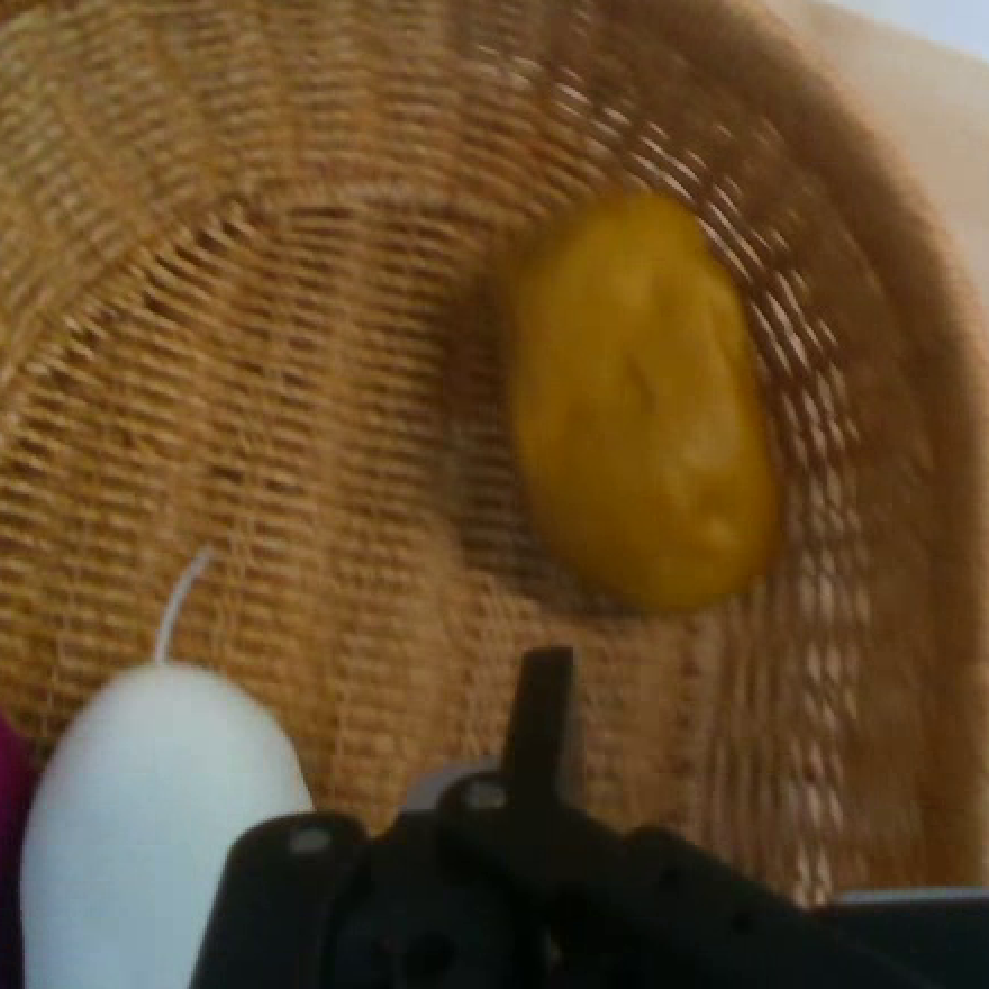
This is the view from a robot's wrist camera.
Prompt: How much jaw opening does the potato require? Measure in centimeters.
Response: about 5.3 cm

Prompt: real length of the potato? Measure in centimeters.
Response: about 9.0 cm

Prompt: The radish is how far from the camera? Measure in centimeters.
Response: about 24.7 cm

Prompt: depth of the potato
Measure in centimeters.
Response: about 27.6 cm

